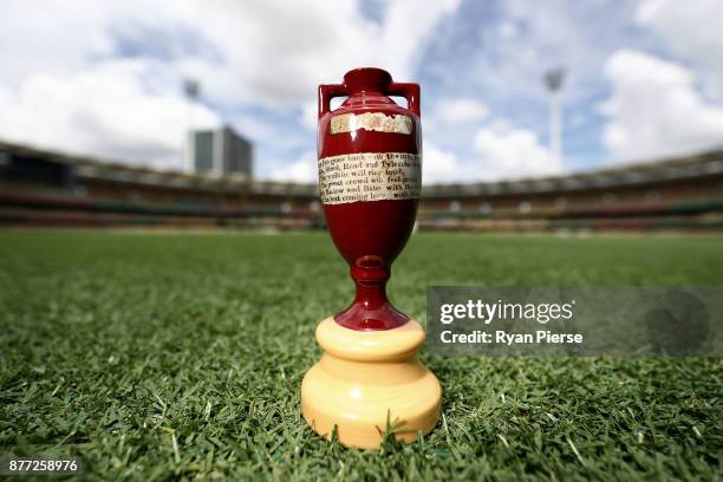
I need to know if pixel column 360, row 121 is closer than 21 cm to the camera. yes
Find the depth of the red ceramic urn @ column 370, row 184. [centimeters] About 17.0 cm from the camera.
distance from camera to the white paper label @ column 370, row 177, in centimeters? It's 17.0 cm away.
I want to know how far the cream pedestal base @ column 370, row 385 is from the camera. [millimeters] Maybe 172 mm.
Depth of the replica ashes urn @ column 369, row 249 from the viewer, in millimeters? Its depth is about 181 mm.
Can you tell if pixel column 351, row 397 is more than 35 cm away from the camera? no
